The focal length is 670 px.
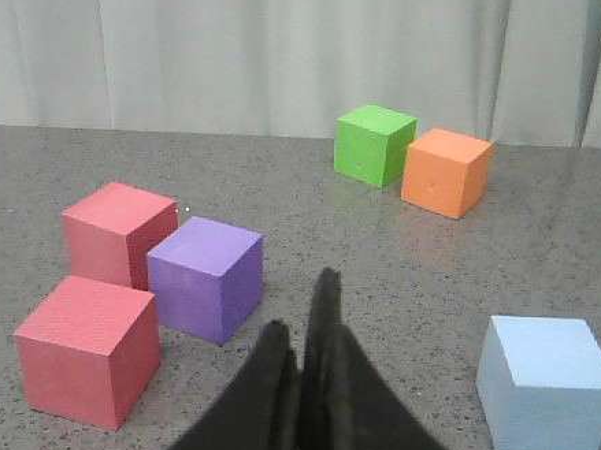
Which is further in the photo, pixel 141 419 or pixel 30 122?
pixel 30 122

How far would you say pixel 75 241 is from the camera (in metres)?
0.509

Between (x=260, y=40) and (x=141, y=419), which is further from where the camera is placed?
(x=260, y=40)

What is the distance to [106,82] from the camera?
0.760 metres

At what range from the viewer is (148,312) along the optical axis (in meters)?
0.421

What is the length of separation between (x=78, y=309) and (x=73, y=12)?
0.427 metres

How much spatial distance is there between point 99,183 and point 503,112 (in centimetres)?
45.0

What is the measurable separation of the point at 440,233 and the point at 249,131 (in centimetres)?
28.3

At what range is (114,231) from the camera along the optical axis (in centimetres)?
48.6

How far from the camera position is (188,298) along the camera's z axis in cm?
46.5

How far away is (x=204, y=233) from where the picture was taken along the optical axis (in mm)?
488

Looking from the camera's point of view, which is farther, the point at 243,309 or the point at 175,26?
the point at 175,26

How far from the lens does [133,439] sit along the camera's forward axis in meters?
0.404

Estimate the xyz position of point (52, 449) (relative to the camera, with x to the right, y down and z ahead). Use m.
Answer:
(-0.144, 0.130, 0.397)

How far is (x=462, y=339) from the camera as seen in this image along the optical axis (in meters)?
0.487

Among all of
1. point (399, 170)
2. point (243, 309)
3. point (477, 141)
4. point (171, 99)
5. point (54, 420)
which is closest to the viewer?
point (54, 420)

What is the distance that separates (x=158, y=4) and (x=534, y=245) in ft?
1.478

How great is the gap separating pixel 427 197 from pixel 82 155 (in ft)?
1.212

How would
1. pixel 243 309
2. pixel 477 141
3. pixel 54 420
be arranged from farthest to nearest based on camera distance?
1. pixel 477 141
2. pixel 243 309
3. pixel 54 420

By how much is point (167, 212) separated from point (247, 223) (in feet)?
0.364

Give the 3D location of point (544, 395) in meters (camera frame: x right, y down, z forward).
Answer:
(0.136, 0.095, 0.374)

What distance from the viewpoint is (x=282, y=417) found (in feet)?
0.314

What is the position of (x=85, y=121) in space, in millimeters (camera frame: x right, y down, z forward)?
(-249, -121, 786)
